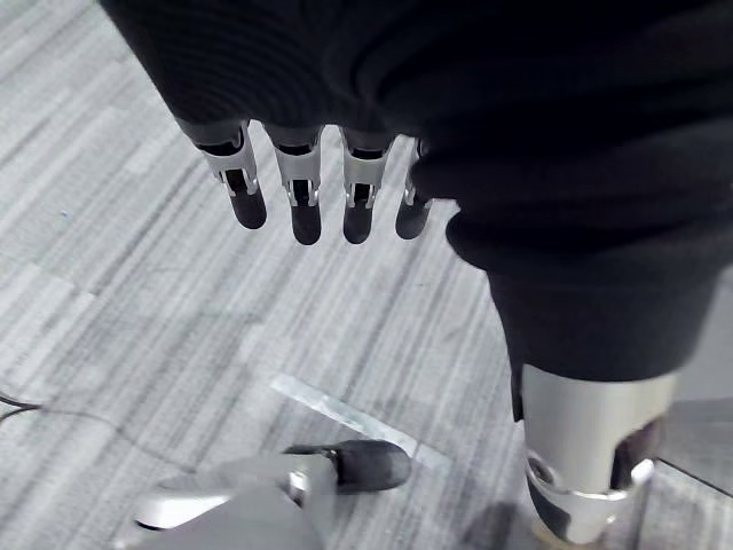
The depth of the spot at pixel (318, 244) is 0.612 m.
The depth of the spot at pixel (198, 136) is 0.089 m.
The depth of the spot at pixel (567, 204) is 0.069 m.
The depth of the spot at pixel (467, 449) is 0.531 m.
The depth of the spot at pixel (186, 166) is 0.630 m.
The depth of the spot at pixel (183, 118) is 0.073 m.
